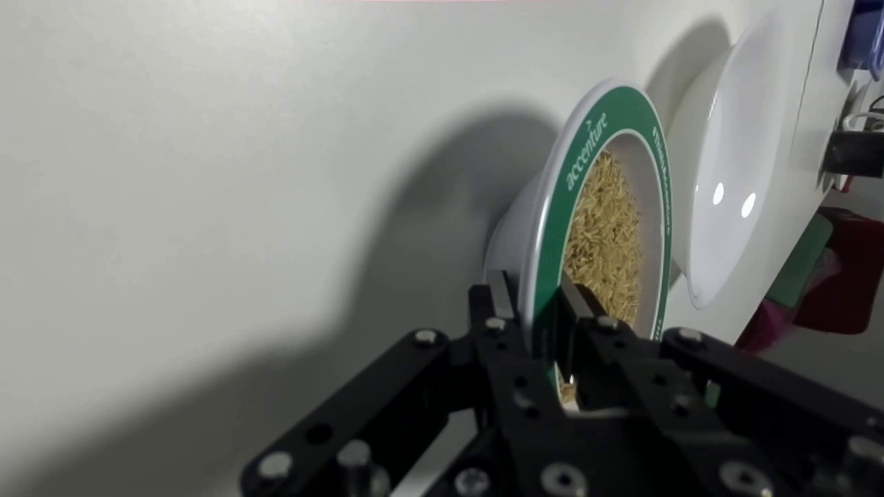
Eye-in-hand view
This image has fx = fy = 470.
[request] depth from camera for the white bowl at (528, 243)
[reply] Around 5.6 inches
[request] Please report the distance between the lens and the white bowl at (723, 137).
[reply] Around 16.3 inches
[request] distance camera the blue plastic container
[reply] Around 31.3 inches
